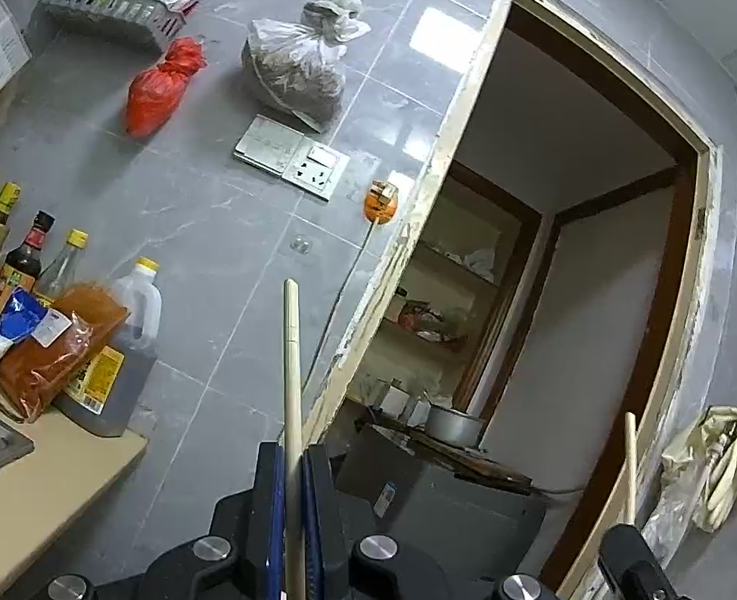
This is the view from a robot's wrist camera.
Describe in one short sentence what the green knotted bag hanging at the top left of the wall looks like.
The knotted bag at the top left is red, not green, and it looks like shiny plastic.

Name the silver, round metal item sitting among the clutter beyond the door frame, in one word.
Pot

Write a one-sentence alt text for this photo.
A gripper holds a thin wooden stick in a grey-tiled room, with bags hanging on the wall and a doorway to the right.

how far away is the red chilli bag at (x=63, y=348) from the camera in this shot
The camera is 49.2 cm from the red chilli bag at (x=63, y=348).

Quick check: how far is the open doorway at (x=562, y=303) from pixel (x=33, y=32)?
189.7 cm or so.

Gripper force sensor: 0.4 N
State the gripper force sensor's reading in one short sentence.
The gripper force sensor reads 0.4 N.

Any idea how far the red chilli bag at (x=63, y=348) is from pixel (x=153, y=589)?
About 55.5 cm apart.

